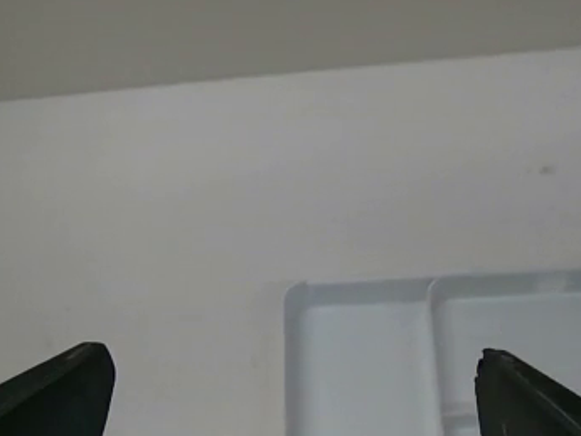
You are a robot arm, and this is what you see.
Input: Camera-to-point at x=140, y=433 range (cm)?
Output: 47 centimetres
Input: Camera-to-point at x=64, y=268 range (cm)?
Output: 57 centimetres
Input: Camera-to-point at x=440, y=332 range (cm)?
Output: 48 centimetres
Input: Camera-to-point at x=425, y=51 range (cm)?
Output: 65 centimetres
